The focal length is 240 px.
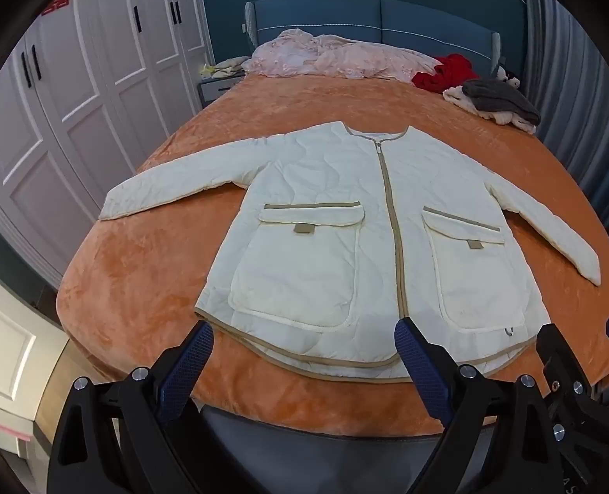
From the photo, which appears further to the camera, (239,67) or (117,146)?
(239,67)

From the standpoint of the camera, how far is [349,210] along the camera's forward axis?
374mm

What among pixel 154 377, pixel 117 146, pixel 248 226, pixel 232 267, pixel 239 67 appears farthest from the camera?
pixel 239 67

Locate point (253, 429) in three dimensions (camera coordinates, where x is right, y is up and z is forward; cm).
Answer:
(-6.1, -21.4, 22.2)

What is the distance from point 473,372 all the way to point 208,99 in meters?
2.17

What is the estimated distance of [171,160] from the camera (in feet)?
1.87

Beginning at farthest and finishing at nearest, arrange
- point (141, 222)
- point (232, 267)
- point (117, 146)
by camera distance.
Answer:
point (117, 146), point (141, 222), point (232, 267)

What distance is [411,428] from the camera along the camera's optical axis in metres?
0.20

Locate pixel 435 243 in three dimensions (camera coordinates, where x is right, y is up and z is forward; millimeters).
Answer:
(193, 7, 322)

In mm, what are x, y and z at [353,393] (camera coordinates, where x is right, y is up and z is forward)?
(54, -162, 229)

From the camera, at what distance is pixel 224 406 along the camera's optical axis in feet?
0.76

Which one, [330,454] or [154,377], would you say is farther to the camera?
[330,454]

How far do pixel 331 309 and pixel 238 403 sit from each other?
15.8 centimetres

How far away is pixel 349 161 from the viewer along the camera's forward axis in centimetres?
46.8

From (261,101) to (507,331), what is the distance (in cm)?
102.0

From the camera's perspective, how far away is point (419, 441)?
0.628 ft

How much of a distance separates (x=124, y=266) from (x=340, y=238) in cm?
37.7

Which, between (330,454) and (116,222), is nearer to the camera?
(330,454)

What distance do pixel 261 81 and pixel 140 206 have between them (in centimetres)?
104.6

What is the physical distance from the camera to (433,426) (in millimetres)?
193

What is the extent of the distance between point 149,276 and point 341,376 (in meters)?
0.33

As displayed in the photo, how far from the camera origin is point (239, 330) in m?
0.26

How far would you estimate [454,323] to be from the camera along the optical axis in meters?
0.24
